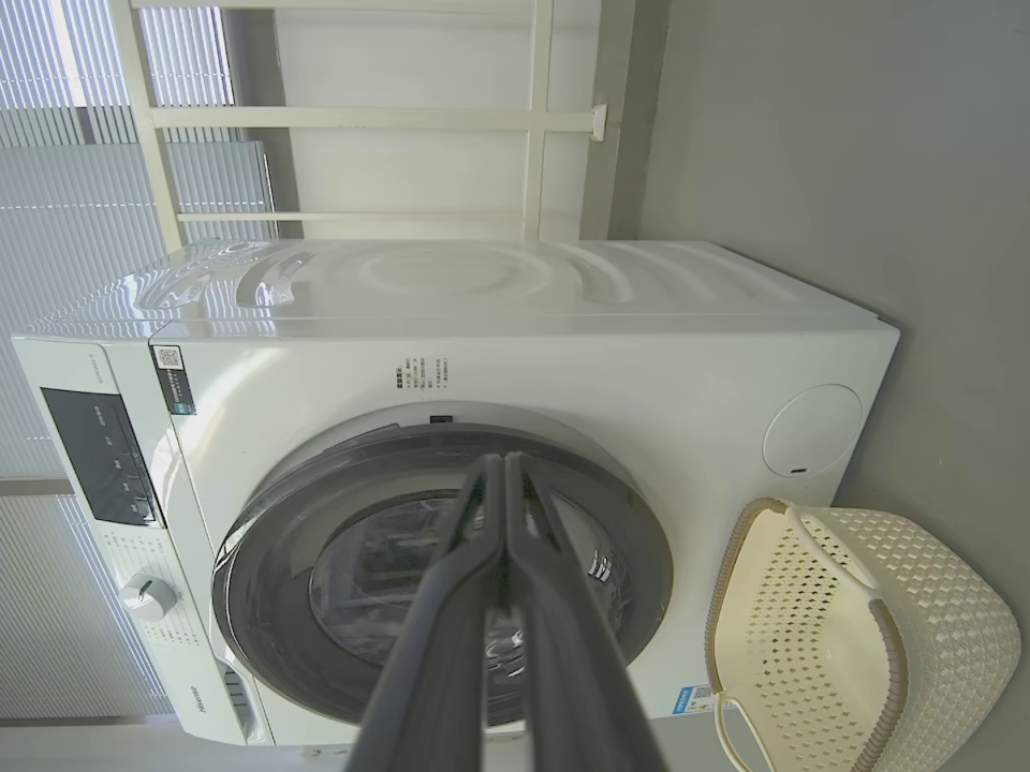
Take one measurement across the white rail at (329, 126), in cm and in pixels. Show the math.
Real span ≈ 81.7 cm
Opposite edges: (136, 126), (603, 126)
Apparent span = 603 - 136 = 467 px
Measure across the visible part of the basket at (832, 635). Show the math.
Real span ≈ 27.6 cm
Opposite edges: (706, 635), (1019, 635)
Apparent span = 1019 - 706 = 313 px
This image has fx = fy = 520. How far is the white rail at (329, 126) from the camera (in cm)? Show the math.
Depth = focal length · real span / apparent span = 520 · 81.7 / 467 = 91.0 cm
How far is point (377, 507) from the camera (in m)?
0.46
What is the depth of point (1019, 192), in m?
0.35
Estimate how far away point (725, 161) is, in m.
0.72
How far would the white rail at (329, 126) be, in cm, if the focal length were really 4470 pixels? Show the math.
Depth = focal length · real span / apparent span = 4470 · 81.7 / 467 = 782.0 cm
